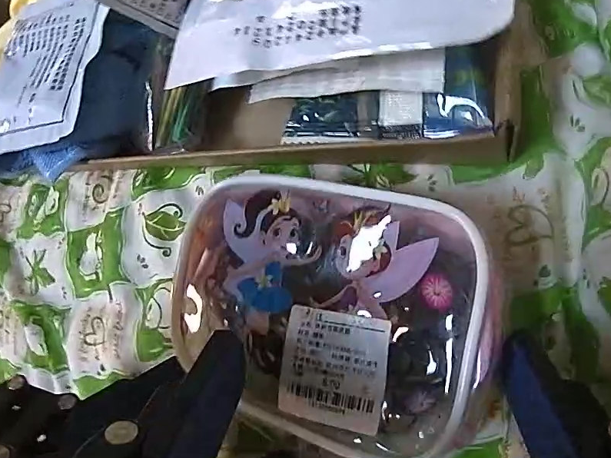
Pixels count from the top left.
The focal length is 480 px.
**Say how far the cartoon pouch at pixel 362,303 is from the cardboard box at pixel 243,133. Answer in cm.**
The Euclidean distance from the cartoon pouch at pixel 362,303 to the cardboard box at pixel 243,133 measures 10.1 centimeters.

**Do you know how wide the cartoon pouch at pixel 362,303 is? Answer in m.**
The true width of the cartoon pouch at pixel 362,303 is 0.067 meters.

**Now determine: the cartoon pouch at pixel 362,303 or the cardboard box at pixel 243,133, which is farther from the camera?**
Of the two, the cartoon pouch at pixel 362,303 and the cardboard box at pixel 243,133, the farther is the cardboard box.

